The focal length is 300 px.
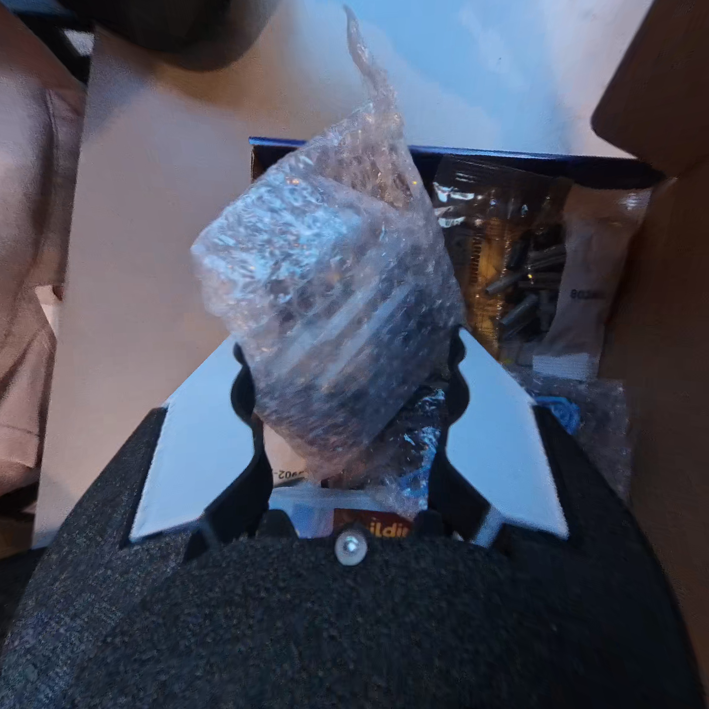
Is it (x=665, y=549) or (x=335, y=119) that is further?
(x=335, y=119)

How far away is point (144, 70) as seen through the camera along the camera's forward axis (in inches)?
7.95

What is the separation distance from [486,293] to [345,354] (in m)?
0.113

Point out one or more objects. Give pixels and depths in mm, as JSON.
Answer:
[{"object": "open box", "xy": [537, 161], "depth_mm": 154}]

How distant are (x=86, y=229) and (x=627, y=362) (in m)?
0.356

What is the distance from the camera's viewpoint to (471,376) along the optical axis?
99 mm

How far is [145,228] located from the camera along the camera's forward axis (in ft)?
0.693

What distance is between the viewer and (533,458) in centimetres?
7.2

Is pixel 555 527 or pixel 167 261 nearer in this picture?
pixel 555 527

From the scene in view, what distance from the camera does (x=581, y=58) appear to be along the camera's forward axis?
20.3 cm

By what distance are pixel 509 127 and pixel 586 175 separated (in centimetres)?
7.7

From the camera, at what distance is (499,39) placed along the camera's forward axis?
0.662ft

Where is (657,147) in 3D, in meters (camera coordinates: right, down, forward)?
(0.143, -0.098, 0.141)

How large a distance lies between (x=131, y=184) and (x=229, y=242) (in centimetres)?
18.3

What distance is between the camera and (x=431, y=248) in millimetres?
126

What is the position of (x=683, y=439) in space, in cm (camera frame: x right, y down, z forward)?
(14.3, 3.7, 12.9)

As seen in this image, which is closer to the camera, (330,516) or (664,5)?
(664,5)

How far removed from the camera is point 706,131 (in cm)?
12.3
